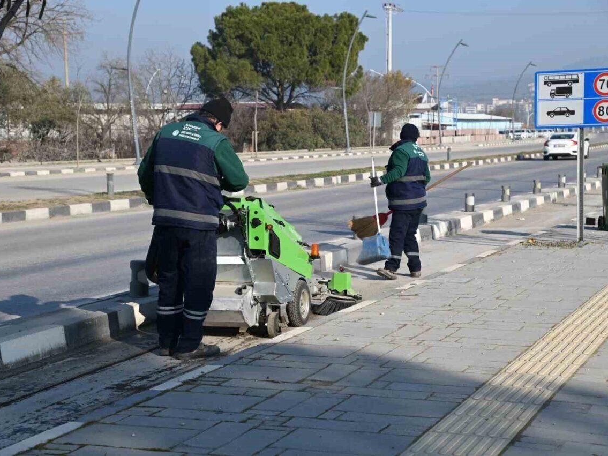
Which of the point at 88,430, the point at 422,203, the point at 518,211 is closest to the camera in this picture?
the point at 88,430

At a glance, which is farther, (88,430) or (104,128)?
(104,128)

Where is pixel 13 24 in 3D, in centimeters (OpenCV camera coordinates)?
(-1032, -720, 3087)

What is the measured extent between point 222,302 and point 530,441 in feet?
9.54

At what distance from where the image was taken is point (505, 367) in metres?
5.46

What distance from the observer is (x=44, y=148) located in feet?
133

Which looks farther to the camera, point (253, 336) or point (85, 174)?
point (85, 174)

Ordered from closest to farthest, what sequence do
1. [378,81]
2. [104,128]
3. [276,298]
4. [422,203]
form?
[276,298] < [422,203] < [104,128] < [378,81]

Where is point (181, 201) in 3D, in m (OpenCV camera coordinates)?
(-0.80, -0.17, 5.68)

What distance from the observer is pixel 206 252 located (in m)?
5.78

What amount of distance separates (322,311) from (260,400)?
304cm

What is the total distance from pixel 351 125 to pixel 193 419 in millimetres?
57416

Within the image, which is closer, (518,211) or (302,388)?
(302,388)

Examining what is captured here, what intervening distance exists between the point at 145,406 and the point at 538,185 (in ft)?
58.9

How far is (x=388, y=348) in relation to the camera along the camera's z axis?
6.03 m

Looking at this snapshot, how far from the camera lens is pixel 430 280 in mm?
9206

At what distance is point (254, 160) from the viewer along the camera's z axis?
40.0 metres

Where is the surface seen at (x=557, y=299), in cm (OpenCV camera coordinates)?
(230, 65, 789)

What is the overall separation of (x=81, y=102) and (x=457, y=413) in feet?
125

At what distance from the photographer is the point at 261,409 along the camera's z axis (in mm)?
4613

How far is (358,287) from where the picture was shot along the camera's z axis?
9.16 m

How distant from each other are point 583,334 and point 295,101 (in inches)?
2188

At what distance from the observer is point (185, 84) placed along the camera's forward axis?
50.7m
